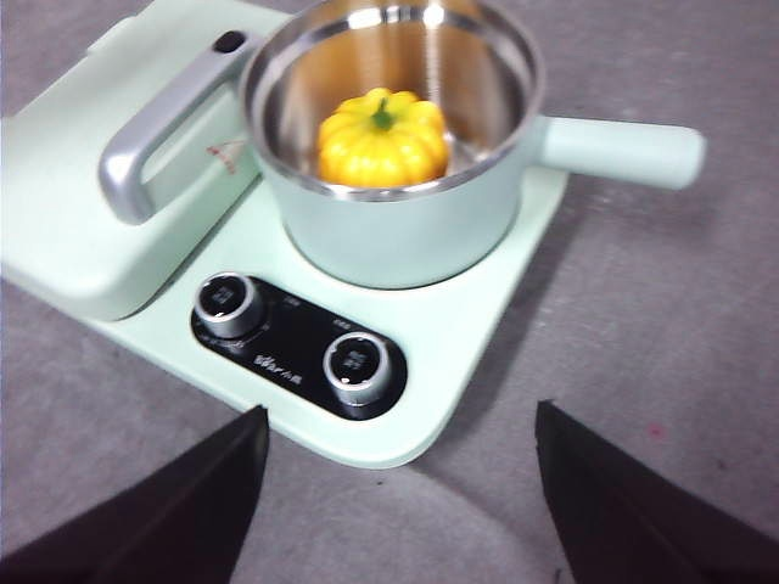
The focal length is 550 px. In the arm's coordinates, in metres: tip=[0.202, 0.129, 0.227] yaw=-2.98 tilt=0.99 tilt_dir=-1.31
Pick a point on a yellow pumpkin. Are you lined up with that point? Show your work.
Yellow pumpkin: at (382, 139)
Going straight down, the gripper lands at: (452, 571)
Error right in the picture: about -0.023 m
Error up in the picture: about 0.204 m
Picture right, in the arm's axes = (cos(yaw), sin(yaw)) = (cos(-2.98), sin(-2.98)) = (-0.987, -0.161)
Picture up, in the arm's axes = (-sin(yaw), cos(yaw)) = (0.161, -0.987)
Move = error right * picture right + error up * picture up = -0.023 * (-0.987, -0.161) + 0.204 * (0.161, -0.987) = (0.056, -0.198) m
New position = tip + move = (0.202, 0.129) + (0.056, -0.198) = (0.258, -0.069) m
Distance to move = sqrt(0.056^2 + (-0.198)^2) = 0.206 m
Lined up (within 0.02 m)? 0.206 >= 0.02, so no
